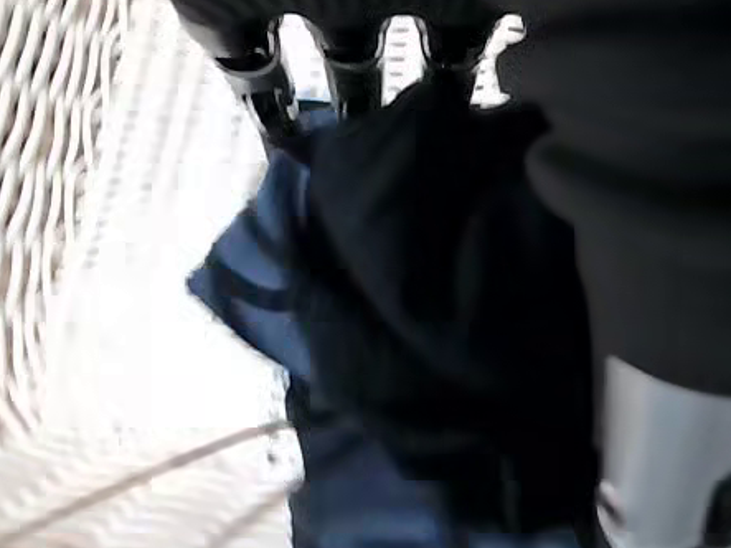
- From the camera's point of view, which is nearer: the surface at 339,18 or the surface at 718,169?
[A] the surface at 718,169
[B] the surface at 339,18
- A
- Identify the one closer to the camera: the surface at 446,520 or the surface at 657,182.
[A] the surface at 446,520
[B] the surface at 657,182
- B
- Tell me the distance between the camera and the surface at 433,370.
[A] 4 inches
[B] 7 inches
- A
- the depth at the surface at 655,311? Roughly is fine.
- 2 inches.
- Estimate the true distance between the surface at 433,370 and the surface at 707,406.
[A] 2 inches
[B] 5 inches
- A
- Say whether the surface at 707,406 is located less than 4.7 inches from the camera that shot this.
[A] Yes
[B] No
- A
